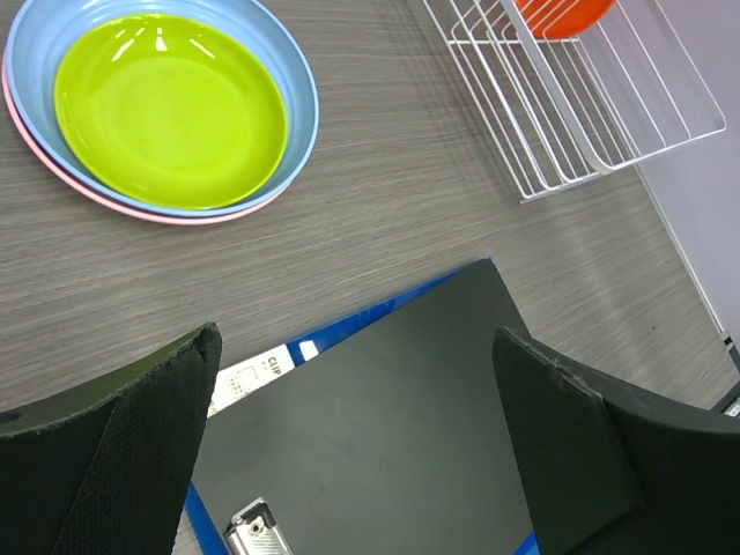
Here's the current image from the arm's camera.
1. To push the light blue plate at (47, 26) aside, should the gripper travel along the right or left part of the frame?
left
2. If I poke the light blue plate at (47, 26) on its right side, will it slide toward the centre of the photo?
no
